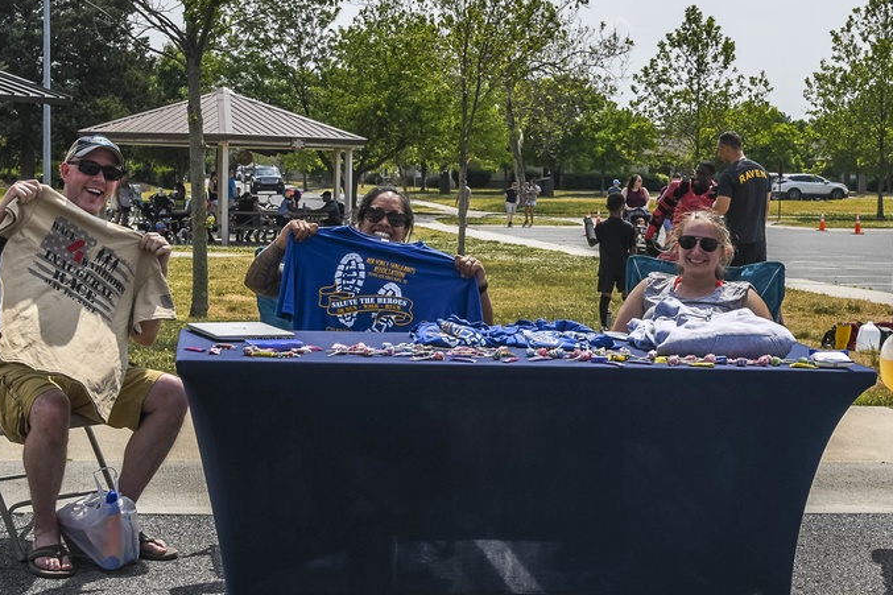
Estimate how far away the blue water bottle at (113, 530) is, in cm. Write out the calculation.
Edges: (112, 490), (115, 570)
Physical span ≈ 27.6 cm
Span in pixels = sqrt((115 - 112)^2 + (570 - 490)^2) = 80 px
Focal length ≈ 1350 px
Distance from the camera = focal length * physical span / span in pixels = 1350 * 27.6 / 80 = 465.8 cm
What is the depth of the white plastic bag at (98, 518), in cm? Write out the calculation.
Edges: (94, 478), (139, 551)
Physical span ≈ 30.0 cm
Span in pixels = sqrt((139 - 94)^2 + (551 - 478)^2) = 86 px
Distance from the camera = focal length * physical span / span in pixels = 1350 * 30.0 / 86 = 470.9 cm
